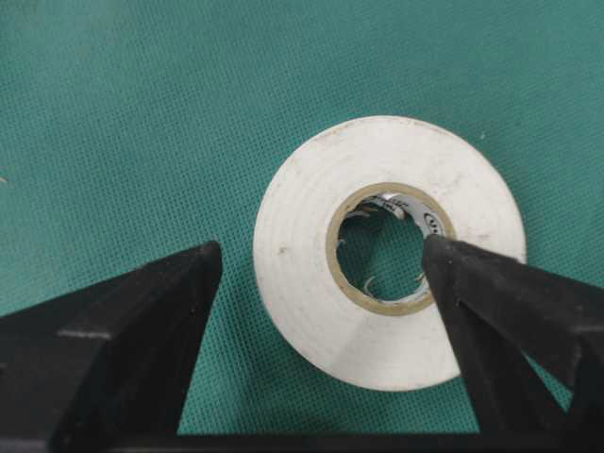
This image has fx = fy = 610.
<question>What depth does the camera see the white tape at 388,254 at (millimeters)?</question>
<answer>185 millimeters</answer>
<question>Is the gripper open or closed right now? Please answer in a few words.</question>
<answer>It's open.</answer>
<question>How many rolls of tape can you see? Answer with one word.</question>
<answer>One</answer>
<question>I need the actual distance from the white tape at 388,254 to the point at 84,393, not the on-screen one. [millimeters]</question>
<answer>118 millimeters</answer>
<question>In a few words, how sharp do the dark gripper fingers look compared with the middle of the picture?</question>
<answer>Blurrier, out of focus.</answer>
